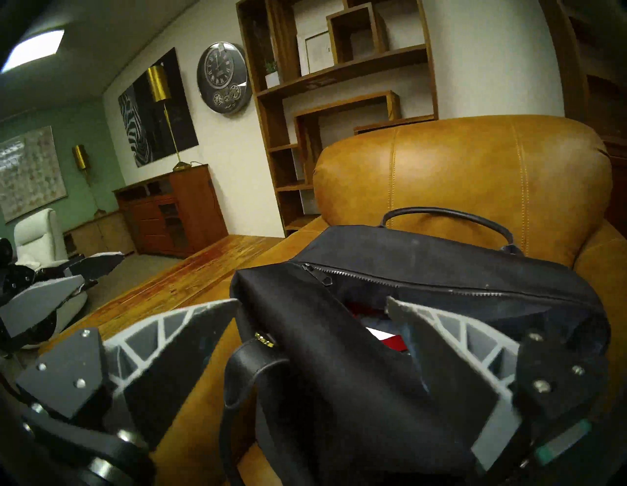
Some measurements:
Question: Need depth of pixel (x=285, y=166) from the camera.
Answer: 1.85 m.

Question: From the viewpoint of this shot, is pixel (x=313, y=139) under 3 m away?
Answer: Yes.

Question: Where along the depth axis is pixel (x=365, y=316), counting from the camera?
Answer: 0.36 m.

